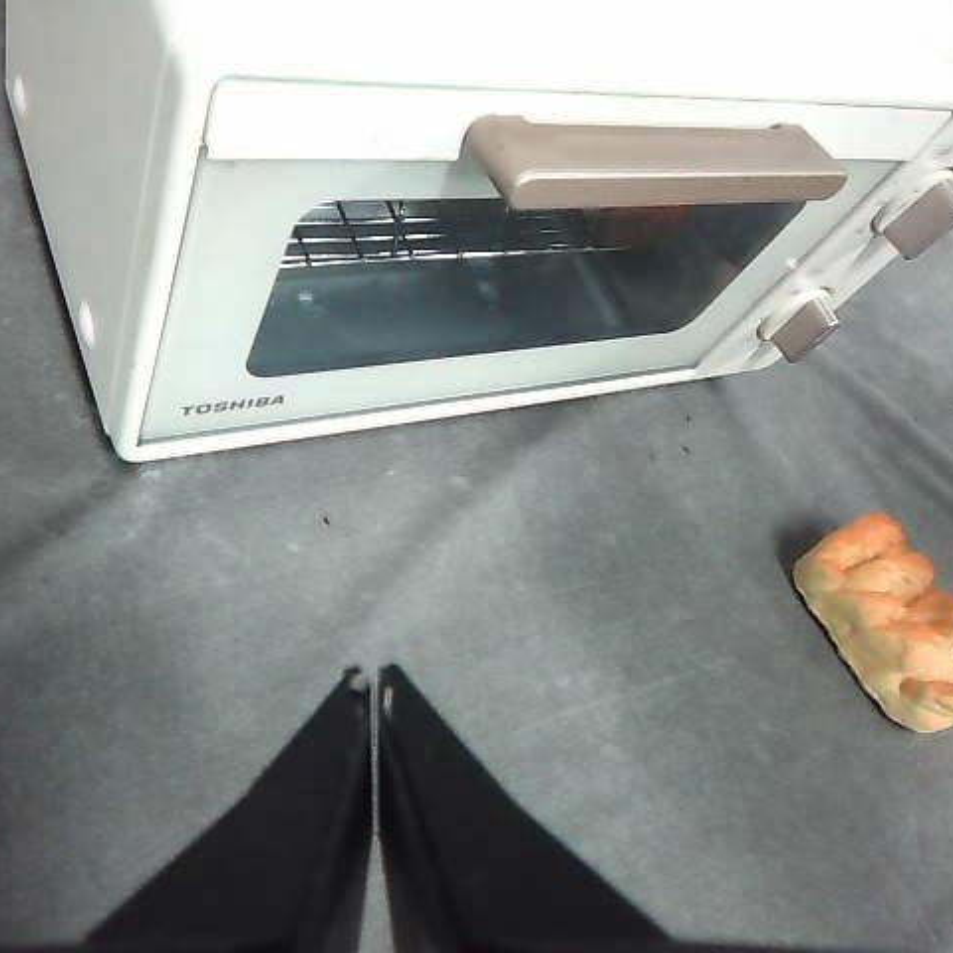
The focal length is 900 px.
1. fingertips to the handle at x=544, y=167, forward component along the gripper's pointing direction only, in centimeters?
14.6
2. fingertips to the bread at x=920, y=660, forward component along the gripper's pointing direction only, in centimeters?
24.5
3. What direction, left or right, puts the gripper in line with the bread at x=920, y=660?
right
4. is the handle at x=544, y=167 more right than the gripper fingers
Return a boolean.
true
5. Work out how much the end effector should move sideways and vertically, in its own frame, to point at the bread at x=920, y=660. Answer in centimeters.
24.1 right / 14.7 down
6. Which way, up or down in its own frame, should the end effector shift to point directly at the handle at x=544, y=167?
up
